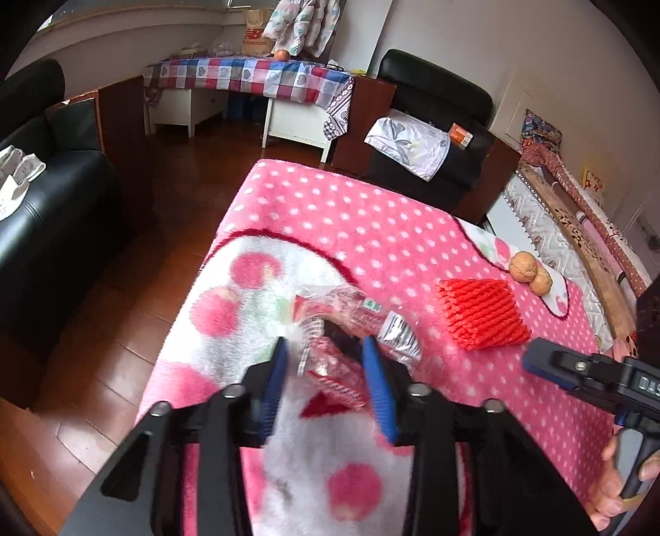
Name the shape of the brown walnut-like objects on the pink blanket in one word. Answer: Round
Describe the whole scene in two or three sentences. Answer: A room with a reddish-brown tiled floor has black armchairs with wooden sides, a table under a checked cloth at the back, and a bed along the right side. In the foreground, a pink blanket with white dots covers a surface holding a plastic packet, a red netted item and two brown walnut-like objects. A black gripper with blue tips reaches in from the bottom, and a hand holds a grey and black device at the right edge.
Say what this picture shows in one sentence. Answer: A gripper with two blue-tipped fingers is held over a pink polka-dot blanket with a clear and red plastic packet, a red netted item and two walnut-like objects on it.
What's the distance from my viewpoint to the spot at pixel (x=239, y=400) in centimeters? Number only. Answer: 7.2
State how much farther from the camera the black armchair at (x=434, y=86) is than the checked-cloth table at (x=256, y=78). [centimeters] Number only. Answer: 22.8
